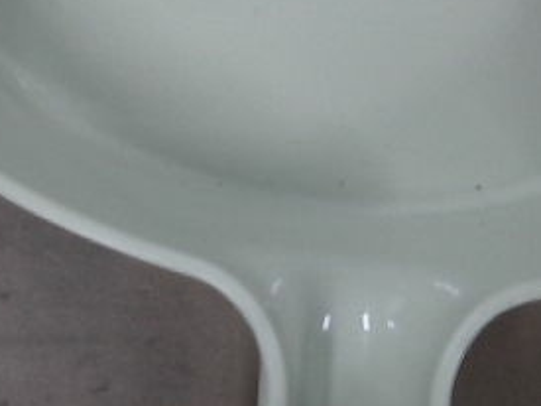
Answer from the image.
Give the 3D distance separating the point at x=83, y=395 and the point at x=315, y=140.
0.078 metres
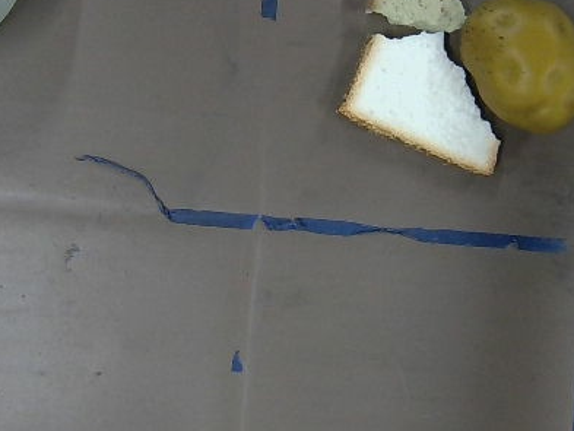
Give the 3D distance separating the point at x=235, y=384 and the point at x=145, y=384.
0.061 metres
